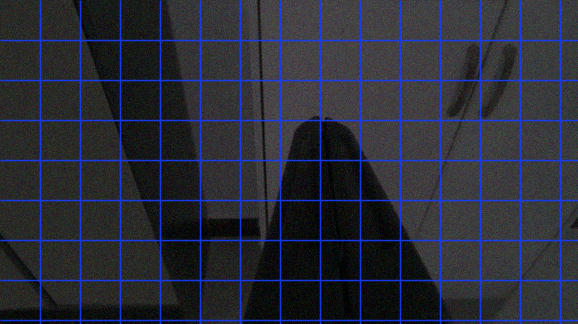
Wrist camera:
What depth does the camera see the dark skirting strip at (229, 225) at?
About 116.6 cm

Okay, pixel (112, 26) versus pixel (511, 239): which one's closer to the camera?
Pixel (112, 26)

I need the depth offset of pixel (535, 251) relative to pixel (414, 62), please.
About 30.7 cm

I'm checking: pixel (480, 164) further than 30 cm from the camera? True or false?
True

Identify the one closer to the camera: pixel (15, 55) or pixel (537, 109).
Pixel (15, 55)

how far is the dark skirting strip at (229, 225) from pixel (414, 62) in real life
About 82.7 cm

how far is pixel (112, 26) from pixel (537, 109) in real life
About 56.7 cm

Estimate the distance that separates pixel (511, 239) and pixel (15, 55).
About 83.9 cm

